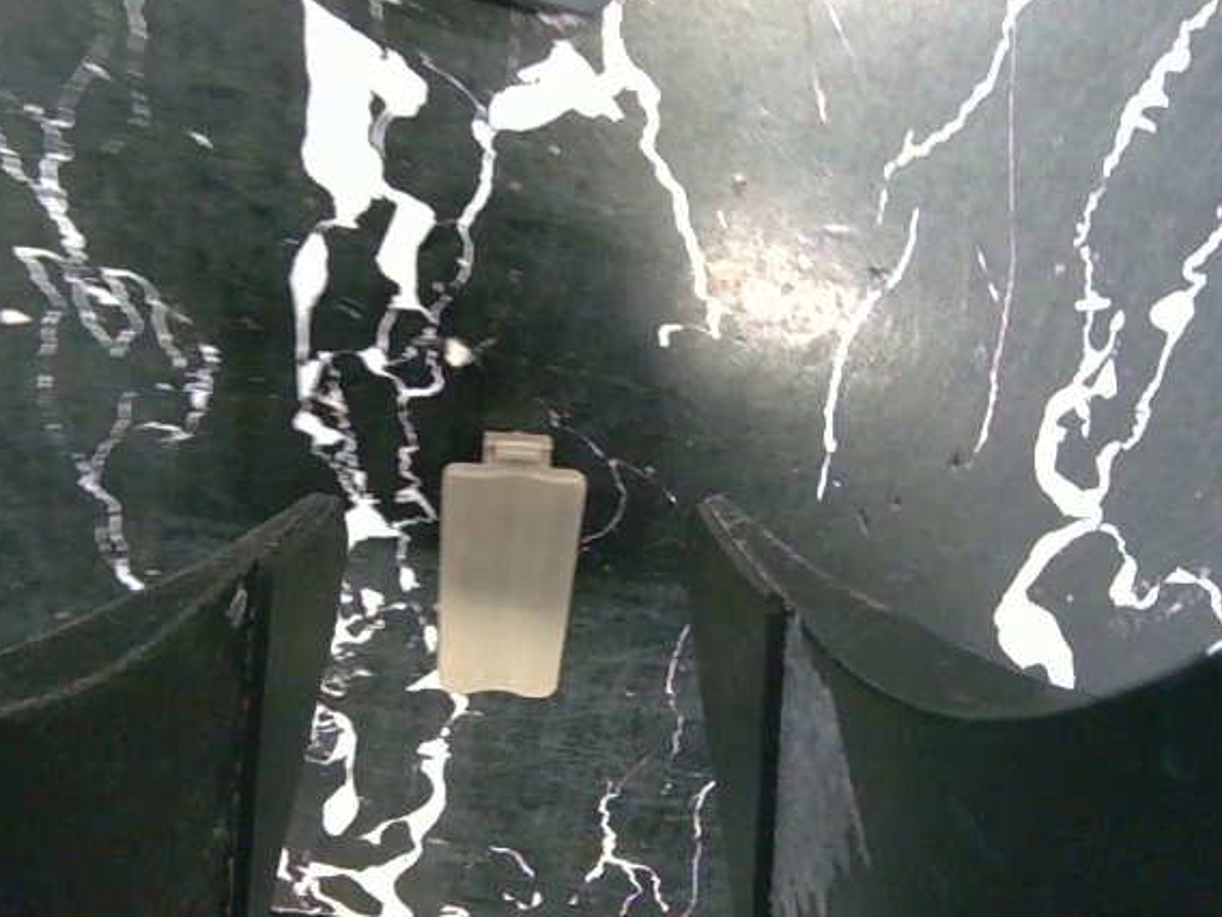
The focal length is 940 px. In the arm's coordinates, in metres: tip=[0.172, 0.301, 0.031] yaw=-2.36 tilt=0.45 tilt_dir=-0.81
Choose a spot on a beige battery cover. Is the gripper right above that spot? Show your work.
Beige battery cover: at (508, 496)
Where the gripper would land: (511, 483)
Gap right in the image ≈ -0.001 m
Gap up in the image ≈ -0.004 m
Image right, in the arm's axes = (cos(yaw), sin(yaw)) = (cos(-2.36), sin(-2.36)) = (-0.710, -0.704)
Image up, in the arm's axes = (-sin(yaw), cos(yaw)) = (0.704, -0.710)
Move = gap right · image right + gap up · image up = -0.001 · (-0.710, -0.704) + (-0.004) · (0.704, -0.710) = (-0.002, 0.004) m
New position = tip + move = (0.172, 0.301) + (-0.002, 0.004) = (0.170, 0.305) m
Length of the move = √((-0.002)² + 0.004²) = 0.004 m
Lined up (within 0.02 m)? 0.004 < 0.02, so yes
